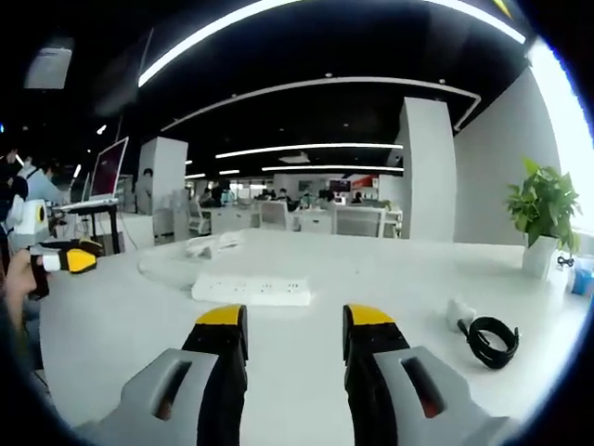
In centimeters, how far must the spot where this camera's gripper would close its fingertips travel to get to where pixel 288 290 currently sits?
21.1

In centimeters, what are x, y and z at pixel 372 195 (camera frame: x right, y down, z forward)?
(195.0, -68.6, 472.5)

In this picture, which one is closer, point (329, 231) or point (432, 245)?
point (432, 245)

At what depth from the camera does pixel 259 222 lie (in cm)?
281.5

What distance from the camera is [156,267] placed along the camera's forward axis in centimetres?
43.4

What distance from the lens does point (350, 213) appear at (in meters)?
1.589

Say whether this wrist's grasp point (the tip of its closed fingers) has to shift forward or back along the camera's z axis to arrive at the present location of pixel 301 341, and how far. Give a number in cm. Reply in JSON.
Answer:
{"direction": "forward", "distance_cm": 9.9}

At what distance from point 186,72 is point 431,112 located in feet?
12.376

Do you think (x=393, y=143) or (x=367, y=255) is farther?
(x=393, y=143)

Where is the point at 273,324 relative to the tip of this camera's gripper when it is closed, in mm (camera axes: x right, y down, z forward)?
(-45, 96, 135)

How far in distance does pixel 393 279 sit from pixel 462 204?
3320 millimetres

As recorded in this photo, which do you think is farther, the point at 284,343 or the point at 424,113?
the point at 424,113

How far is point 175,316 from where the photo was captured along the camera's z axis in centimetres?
24.3

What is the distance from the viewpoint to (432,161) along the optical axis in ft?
7.147

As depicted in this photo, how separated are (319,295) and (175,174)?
5042 mm

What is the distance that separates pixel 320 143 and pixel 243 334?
4731 millimetres

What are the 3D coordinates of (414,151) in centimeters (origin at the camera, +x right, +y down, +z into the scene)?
(166.4, -99.3, 228.0)

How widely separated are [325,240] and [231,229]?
2.370 meters

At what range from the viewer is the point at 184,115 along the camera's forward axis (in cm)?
327.1

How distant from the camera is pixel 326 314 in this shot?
29.3cm

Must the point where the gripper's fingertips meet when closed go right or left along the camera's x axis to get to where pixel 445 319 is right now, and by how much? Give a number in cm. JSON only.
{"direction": "right", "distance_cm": 23.7}

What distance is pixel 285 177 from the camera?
16.306 ft

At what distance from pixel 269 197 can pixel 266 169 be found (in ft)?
2.374

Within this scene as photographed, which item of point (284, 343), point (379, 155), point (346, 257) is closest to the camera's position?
point (284, 343)

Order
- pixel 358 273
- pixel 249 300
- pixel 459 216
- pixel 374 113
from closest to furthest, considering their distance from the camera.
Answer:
pixel 249 300
pixel 358 273
pixel 459 216
pixel 374 113

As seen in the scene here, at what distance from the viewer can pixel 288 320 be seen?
277mm

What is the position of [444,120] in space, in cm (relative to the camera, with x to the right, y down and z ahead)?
(222.1, -153.3, 202.4)
